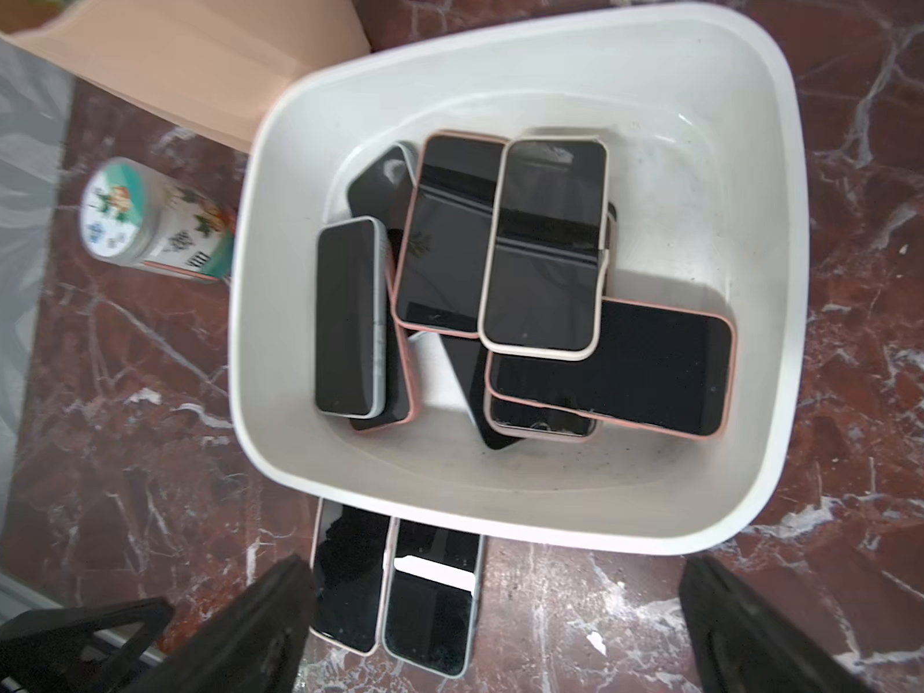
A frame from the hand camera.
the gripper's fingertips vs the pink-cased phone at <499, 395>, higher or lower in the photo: Lower.
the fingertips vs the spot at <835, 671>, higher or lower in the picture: Higher.
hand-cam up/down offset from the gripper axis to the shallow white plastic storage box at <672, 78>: 4.8 in up.
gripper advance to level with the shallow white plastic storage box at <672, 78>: 9.0 in.
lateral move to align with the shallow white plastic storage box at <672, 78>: 4.3 in to the right.
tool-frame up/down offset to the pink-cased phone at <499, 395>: 2.1 in down.
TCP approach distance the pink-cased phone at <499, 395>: 6.2 in.
